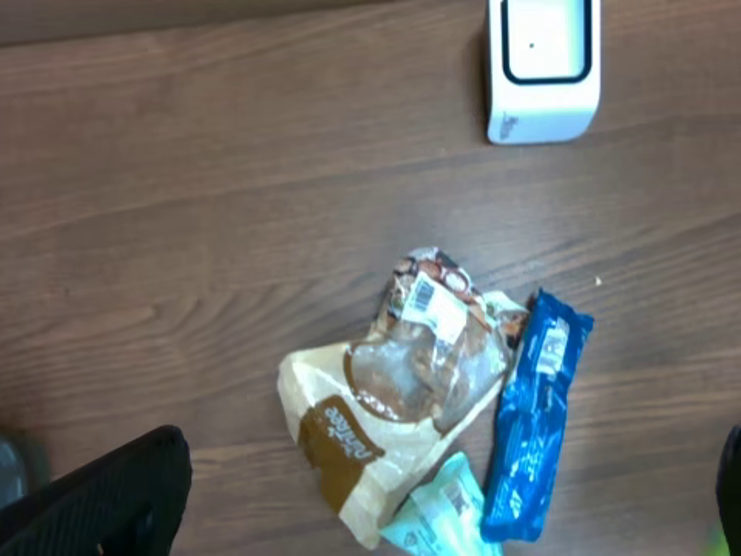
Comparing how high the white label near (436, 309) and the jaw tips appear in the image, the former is higher.
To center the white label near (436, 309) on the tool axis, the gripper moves 0.9 cm left and 12.1 cm down.
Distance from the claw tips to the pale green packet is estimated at 31.6 cm.
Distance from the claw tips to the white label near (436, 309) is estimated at 29.7 cm.
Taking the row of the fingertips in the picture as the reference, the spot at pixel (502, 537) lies below it.
